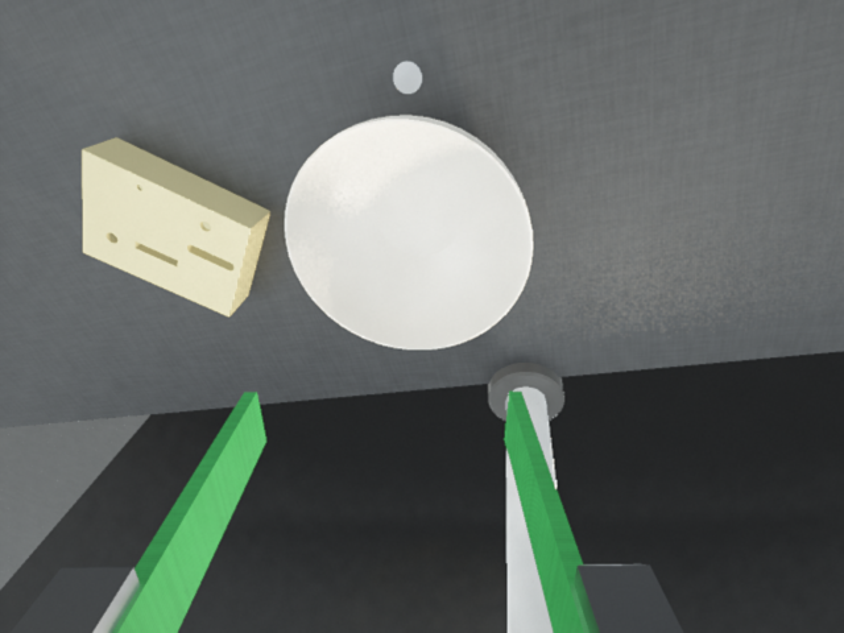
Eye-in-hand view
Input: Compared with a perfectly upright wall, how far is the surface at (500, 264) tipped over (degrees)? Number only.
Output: 41
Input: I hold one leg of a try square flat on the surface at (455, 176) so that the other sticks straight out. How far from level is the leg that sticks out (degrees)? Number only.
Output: 62
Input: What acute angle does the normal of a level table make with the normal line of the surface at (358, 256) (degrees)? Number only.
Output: 35
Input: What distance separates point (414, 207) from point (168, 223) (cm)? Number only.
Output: 24.4
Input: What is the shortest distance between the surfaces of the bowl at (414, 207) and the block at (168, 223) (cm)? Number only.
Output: 5.6
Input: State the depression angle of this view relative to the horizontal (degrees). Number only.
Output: 55
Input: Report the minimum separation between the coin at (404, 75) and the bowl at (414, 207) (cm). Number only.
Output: 3.7
